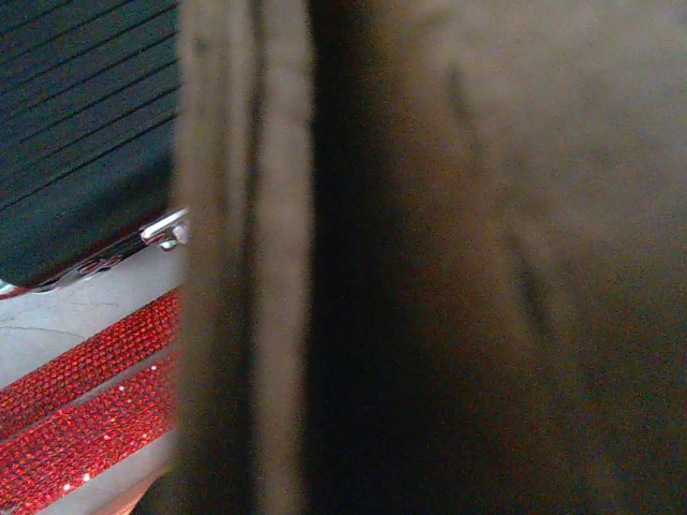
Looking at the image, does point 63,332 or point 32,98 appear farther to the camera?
point 63,332

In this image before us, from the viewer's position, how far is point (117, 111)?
8.8 centimetres

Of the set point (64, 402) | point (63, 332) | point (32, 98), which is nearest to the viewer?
point (32, 98)

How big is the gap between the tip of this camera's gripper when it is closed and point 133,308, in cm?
9.8

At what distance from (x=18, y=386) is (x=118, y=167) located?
0.266 feet

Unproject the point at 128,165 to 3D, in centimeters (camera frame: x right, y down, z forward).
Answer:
(-4.5, -2.0, 8.9)

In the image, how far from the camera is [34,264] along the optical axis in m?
0.092

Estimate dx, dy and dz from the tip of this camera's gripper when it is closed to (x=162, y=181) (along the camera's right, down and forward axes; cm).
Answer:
(-4.0, -5.2, 0.0)

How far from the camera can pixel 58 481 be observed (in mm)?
120

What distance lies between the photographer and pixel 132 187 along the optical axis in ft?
0.300

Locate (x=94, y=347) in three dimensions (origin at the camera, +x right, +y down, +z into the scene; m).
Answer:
(-0.072, 0.026, 0.123)

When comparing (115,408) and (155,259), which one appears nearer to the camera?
(115,408)

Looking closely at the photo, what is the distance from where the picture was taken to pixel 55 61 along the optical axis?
0.280 feet

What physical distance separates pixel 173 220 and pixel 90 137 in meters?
0.026

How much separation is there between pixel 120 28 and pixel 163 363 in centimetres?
8.3

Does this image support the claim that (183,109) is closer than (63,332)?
Yes

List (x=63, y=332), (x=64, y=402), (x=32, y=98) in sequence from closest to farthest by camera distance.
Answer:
(x=32, y=98) < (x=64, y=402) < (x=63, y=332)

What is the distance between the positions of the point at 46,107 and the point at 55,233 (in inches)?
1.02

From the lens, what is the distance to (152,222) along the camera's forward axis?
0.103 metres

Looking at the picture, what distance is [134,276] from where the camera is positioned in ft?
0.500

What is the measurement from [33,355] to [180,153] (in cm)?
11.6

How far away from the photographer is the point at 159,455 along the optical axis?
0.158 m

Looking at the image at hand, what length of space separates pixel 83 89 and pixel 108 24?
1.5 centimetres

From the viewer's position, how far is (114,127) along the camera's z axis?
3.46 inches

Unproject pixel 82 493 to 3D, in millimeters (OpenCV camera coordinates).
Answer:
(-95, 87, 156)

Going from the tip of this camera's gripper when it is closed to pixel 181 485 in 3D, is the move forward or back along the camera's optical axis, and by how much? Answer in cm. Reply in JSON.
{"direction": "back", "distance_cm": 3.5}
